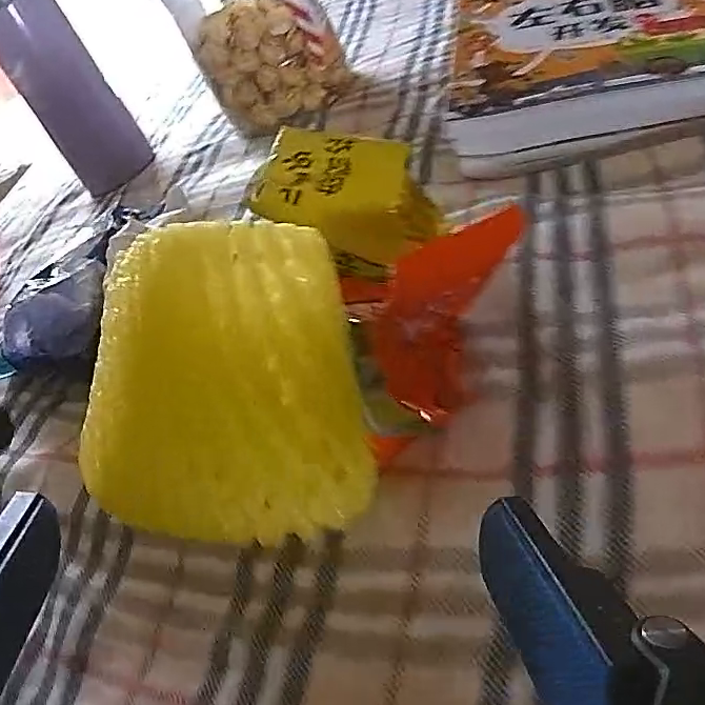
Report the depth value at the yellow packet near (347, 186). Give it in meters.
0.198 meters
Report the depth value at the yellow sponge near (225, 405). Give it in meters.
0.141 meters
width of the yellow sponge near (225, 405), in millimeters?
65 millimeters
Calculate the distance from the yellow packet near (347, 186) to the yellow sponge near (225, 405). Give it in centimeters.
9.0 centimeters
